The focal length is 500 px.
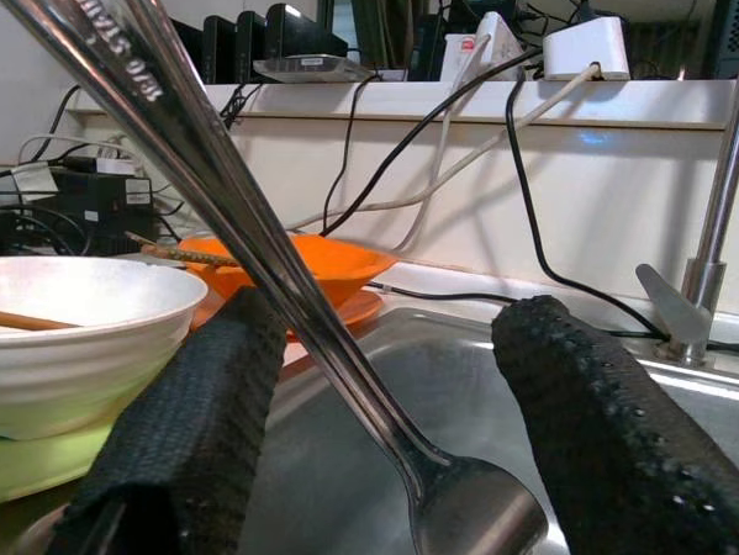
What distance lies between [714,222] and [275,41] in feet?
1.832

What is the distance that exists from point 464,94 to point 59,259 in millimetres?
379

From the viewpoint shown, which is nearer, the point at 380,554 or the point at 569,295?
the point at 380,554

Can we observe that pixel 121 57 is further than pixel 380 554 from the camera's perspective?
No

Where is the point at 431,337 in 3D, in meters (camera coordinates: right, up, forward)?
(0.055, -0.054, 0.444)

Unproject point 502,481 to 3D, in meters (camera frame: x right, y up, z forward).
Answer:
(0.028, -0.043, 0.104)

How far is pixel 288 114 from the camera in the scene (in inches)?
24.29

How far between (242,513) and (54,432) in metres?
0.211

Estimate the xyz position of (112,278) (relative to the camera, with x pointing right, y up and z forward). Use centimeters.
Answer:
(-16.4, -0.1, 31.3)

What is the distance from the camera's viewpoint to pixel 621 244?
486 millimetres

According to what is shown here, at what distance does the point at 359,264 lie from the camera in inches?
19.07

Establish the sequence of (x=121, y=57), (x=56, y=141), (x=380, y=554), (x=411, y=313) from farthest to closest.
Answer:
1. (x=56, y=141)
2. (x=411, y=313)
3. (x=380, y=554)
4. (x=121, y=57)

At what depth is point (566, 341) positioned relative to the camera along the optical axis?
8.2 centimetres

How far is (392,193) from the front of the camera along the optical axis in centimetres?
58.2

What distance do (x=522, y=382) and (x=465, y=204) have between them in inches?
18.75

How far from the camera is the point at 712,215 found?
397mm

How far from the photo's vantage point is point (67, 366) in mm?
202

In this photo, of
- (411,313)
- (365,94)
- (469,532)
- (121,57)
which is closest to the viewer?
(121,57)

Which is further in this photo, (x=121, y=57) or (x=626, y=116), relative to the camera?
(x=626, y=116)

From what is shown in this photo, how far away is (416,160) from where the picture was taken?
56.2cm

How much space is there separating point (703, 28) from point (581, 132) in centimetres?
20.0

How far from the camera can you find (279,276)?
7.6cm

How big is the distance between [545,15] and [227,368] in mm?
597
